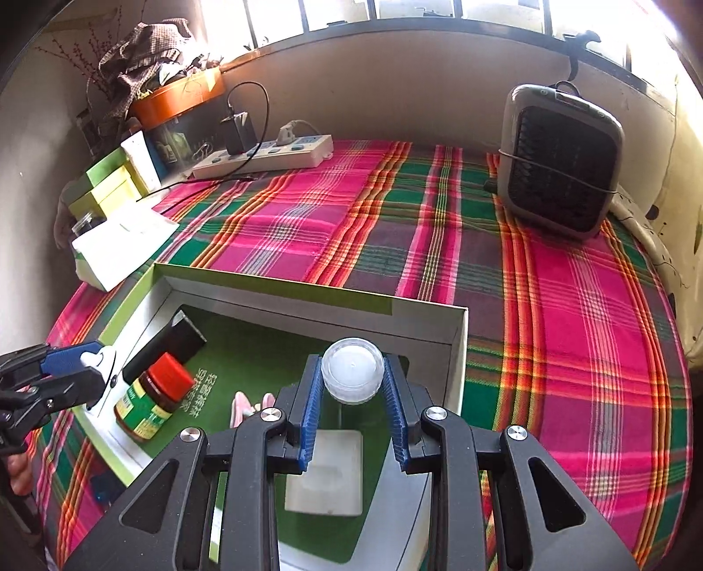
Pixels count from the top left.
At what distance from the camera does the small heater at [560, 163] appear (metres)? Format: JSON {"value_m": 0.154}
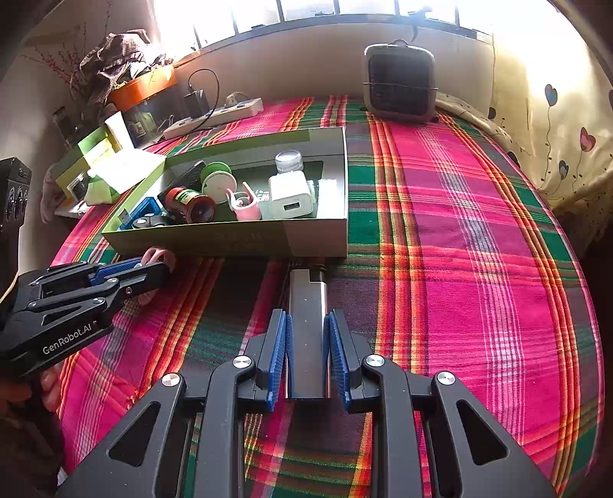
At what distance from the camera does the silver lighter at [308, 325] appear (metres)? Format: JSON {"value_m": 0.117}
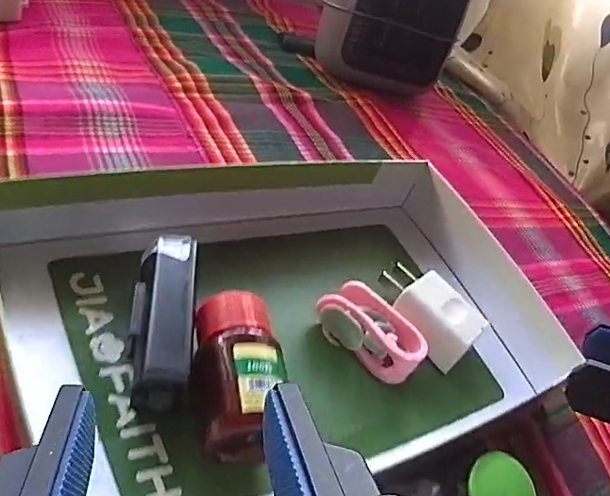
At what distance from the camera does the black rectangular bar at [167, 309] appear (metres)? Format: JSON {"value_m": 0.196}
